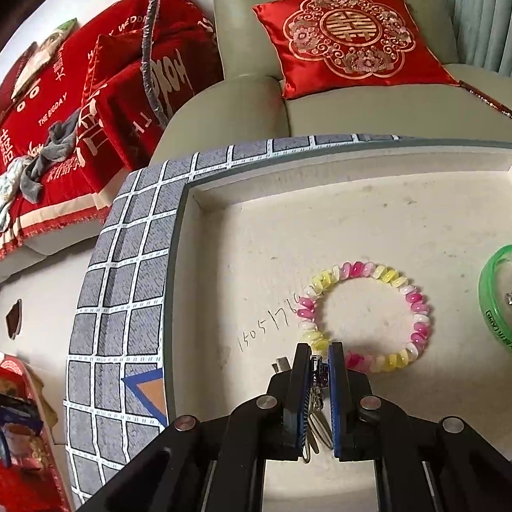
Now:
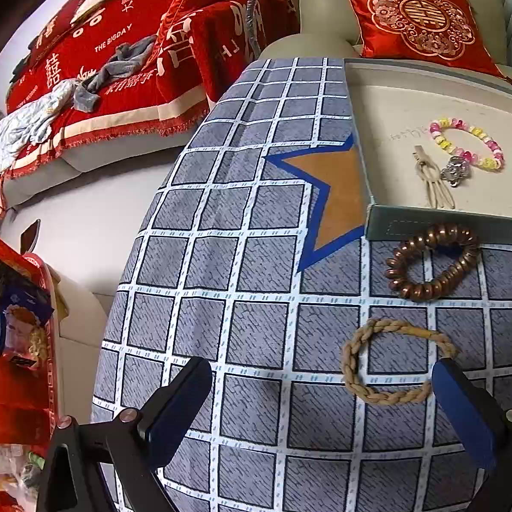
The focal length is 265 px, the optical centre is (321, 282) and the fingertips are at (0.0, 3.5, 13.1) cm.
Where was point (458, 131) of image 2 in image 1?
[356, 284]
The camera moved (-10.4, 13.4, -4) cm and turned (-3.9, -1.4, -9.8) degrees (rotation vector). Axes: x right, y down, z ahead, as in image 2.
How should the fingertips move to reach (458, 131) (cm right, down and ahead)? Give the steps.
In image 1: (356, 284)
Lens distortion: too large to triangulate
Estimated depth ≈ 19.5 cm
Right of the camera ≈ 12.9 cm
Down from the camera ≈ -14.2 cm
From the fingertips = (right, down, depth) - fingertips = (12.9, -14.2, 19.5) - (0.0, 3.5, 13.1) = (12.9, -17.7, 6.4) cm
Is that point where the fingertips would close? no
